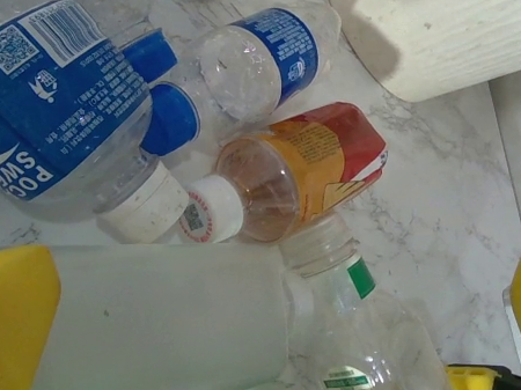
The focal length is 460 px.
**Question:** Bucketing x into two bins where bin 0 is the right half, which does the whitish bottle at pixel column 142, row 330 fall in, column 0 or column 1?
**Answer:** Column 1

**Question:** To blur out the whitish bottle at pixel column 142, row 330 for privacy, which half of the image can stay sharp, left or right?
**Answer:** Right

